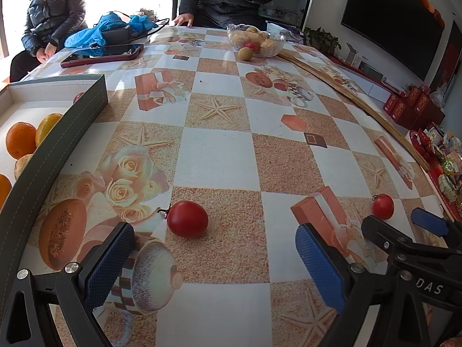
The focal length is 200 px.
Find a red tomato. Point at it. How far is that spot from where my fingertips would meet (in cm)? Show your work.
Where the fingertips would meet: at (214, 221), depth ≈ 13.1 cm
Red tomato: at (187, 219), depth ≈ 10.7 cm
Ahead = object depth - fingertip depth = 10.7 - 13.1 = -2.4 cm
Right of the fingertips ≈ -1.4 cm
Down from the fingertips ≈ -0.7 cm
Total distance = sqrt(ahead^2 + right^2 + down^2) = sqrt((-2.4)^2 + (-1.4)^2 + (-0.7)^2) = 2.9 cm
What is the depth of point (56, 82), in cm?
17.3
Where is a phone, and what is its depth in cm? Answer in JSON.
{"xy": [118, 52], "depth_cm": 29.2}
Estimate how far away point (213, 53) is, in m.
0.329
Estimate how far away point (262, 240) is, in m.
0.121
